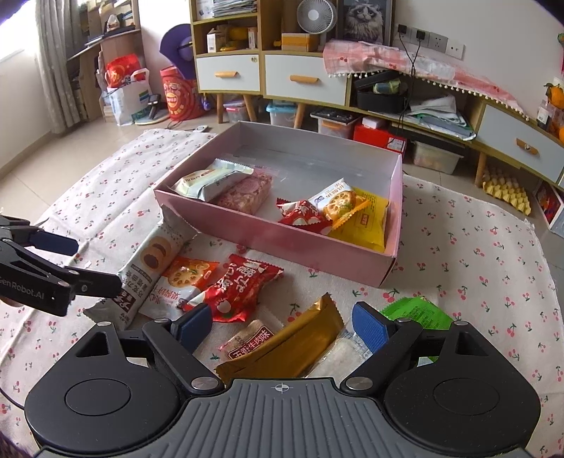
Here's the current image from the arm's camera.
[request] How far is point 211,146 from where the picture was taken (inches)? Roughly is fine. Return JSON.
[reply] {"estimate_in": 13}
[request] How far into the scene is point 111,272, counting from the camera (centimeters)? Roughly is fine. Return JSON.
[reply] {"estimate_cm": 24}
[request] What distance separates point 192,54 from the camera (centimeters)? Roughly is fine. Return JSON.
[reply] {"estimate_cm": 103}
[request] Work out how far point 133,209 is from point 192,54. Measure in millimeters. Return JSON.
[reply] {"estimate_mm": 1196}
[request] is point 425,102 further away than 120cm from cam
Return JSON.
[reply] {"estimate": false}
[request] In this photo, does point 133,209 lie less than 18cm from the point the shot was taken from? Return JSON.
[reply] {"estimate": false}
